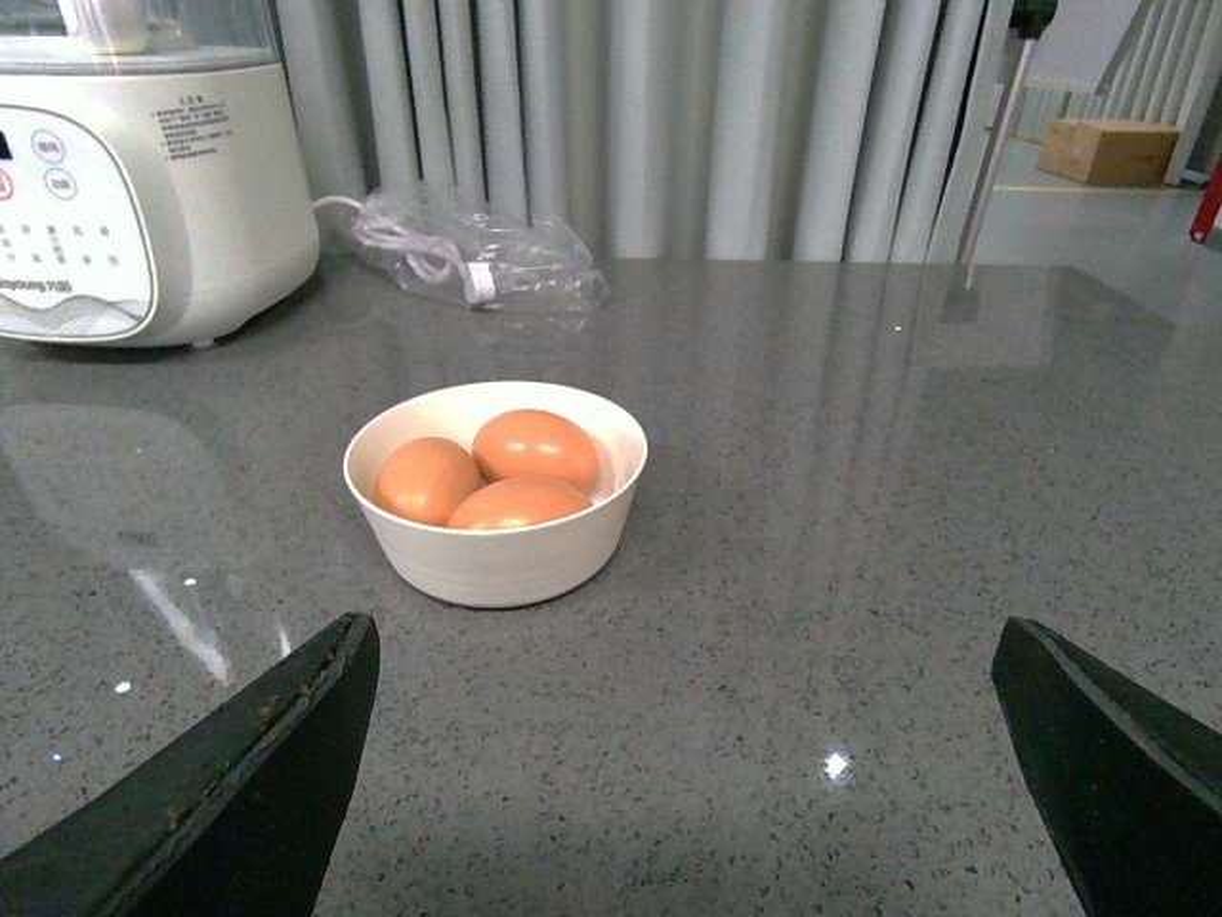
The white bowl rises 46 mm from the work surface.
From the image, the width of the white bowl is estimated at 107 mm.
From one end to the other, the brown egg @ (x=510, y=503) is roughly 47 mm.
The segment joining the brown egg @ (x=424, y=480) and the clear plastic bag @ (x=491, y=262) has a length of 334 mm.
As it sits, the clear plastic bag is 50 mm tall.
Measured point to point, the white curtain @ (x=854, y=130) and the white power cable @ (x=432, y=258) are 384 mm apart.
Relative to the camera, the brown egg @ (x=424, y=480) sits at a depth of 297 mm.
